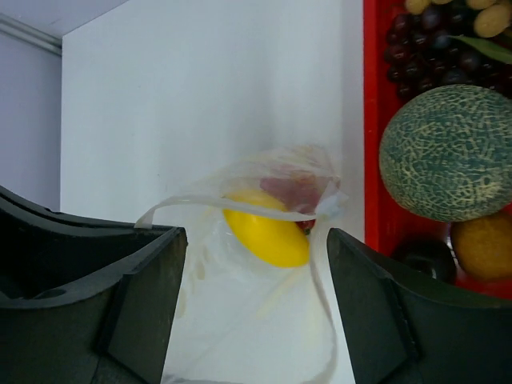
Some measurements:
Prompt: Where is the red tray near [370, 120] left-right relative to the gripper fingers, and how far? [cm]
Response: 11.2 centimeters right, approximately.

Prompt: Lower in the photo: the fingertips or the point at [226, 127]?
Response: In the photo, the fingertips appear lower than the point at [226, 127].

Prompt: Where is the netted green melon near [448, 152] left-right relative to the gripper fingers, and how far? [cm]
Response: 14.3 centimeters right, approximately.

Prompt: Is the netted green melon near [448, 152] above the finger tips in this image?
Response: Yes.

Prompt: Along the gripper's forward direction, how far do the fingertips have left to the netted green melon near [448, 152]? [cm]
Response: Around 9.2 centimeters to go.

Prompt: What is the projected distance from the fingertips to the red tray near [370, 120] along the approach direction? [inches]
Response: Close to 6.8 inches.

